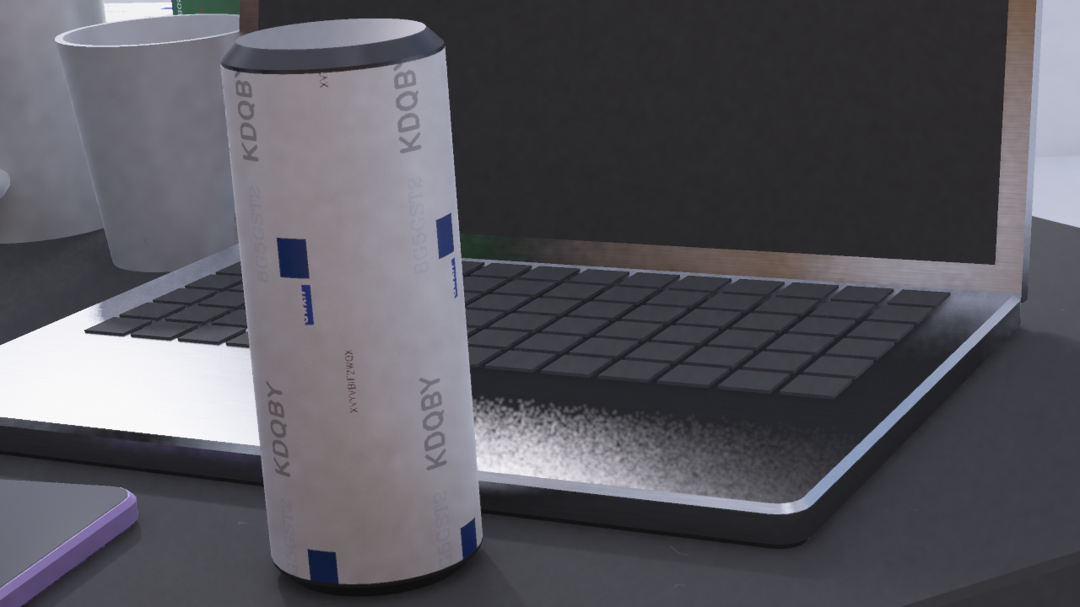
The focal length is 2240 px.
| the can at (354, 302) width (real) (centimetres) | 5.2 |
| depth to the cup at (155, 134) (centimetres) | 84.8 |
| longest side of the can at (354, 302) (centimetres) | 13.9 |
